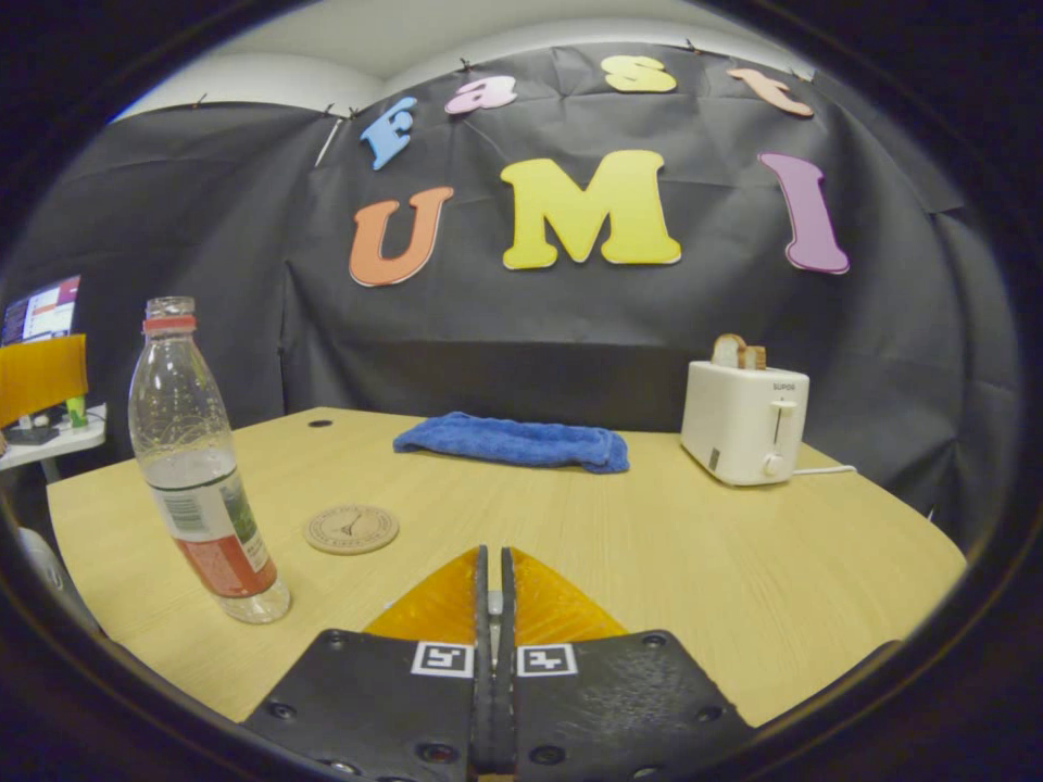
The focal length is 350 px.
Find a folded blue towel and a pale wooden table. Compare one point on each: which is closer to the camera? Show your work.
Folded blue towel: at (513, 442), depth: about 52.5 cm
Pale wooden table: at (670, 565), depth: about 23.1 cm
Comparison: 23.1 < 52.5
Answer: pale wooden table
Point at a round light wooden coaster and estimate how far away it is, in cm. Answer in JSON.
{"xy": [351, 529], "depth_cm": 28.2}
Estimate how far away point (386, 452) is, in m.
0.529
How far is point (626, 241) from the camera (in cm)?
55.2
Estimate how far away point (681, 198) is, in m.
0.480
